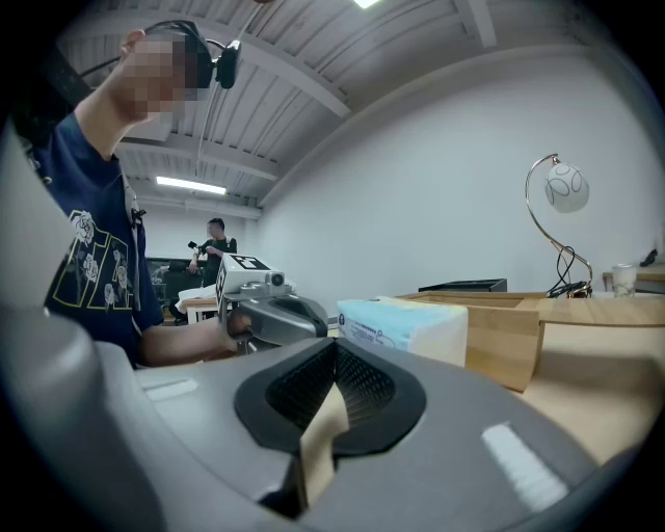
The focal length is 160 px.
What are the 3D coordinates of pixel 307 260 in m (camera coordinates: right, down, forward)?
(-0.381, 0.011, 2.244)

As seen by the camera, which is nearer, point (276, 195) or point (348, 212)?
point (348, 212)

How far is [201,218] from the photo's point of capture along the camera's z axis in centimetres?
333.4

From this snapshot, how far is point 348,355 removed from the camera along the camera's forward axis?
83 mm

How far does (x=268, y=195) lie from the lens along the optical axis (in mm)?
3286

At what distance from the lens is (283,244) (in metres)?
2.776

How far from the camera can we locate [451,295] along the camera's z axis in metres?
0.301

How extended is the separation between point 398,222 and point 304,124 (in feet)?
7.216

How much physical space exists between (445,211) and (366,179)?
88.1cm

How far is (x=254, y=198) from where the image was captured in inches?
154.04

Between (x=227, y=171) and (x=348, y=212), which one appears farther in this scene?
(x=227, y=171)

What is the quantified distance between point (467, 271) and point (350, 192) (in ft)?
4.549

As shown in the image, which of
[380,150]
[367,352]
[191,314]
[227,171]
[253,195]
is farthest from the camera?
[253,195]

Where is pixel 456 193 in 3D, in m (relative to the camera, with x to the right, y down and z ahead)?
(0.945, -0.504, 0.968)

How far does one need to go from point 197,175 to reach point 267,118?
2164 millimetres

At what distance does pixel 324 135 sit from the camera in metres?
1.932

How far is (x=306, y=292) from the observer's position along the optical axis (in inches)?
88.48

